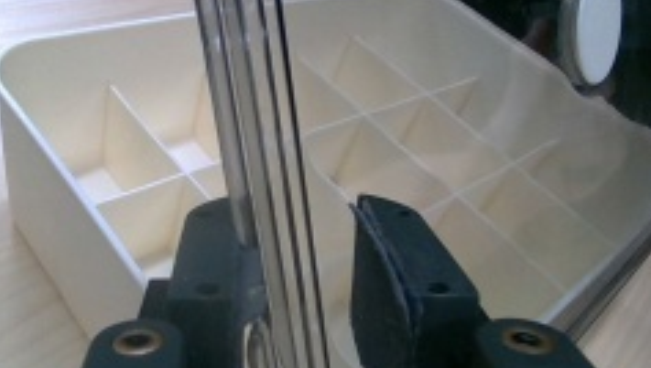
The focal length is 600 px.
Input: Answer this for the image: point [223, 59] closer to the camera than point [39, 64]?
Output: yes
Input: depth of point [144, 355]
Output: Approximately 2.6 in.
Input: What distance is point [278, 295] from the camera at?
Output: Point [278, 295] sits about 3.4 in away.
